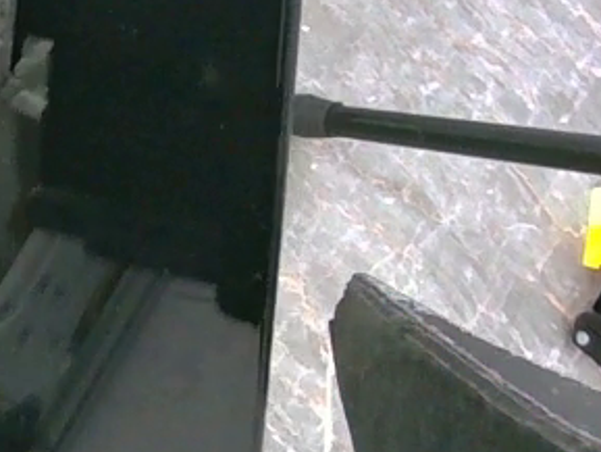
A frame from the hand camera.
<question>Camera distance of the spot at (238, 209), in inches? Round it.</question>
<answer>Looks like 4 in.</answer>
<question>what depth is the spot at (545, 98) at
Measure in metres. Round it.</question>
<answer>Close to 0.48 m.</answer>
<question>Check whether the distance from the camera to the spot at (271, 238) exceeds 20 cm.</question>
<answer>no</answer>
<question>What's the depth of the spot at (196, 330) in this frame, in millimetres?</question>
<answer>It's roughly 122 mm from the lens.</answer>
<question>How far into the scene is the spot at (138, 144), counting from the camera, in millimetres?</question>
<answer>Its depth is about 105 mm.</answer>
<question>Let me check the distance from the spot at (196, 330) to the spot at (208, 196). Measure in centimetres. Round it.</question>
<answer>Around 2 cm, point to point.</answer>
